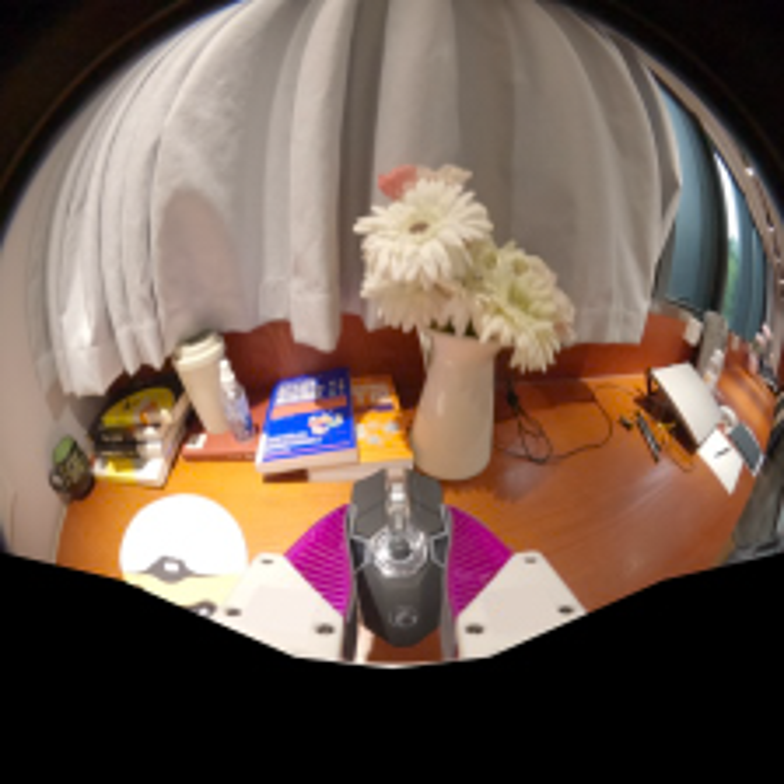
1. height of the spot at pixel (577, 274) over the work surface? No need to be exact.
Around 287 millimetres
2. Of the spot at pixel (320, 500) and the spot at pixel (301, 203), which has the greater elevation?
The spot at pixel (301, 203)
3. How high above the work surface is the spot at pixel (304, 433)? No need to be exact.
Around 55 millimetres
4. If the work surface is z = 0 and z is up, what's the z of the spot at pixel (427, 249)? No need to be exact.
Around 315 millimetres
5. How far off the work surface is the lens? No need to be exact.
Around 346 millimetres
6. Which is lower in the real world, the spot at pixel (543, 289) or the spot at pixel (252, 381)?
The spot at pixel (252, 381)
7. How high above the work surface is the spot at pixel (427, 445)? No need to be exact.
Around 50 millimetres
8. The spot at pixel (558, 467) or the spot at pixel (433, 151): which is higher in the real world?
The spot at pixel (433, 151)
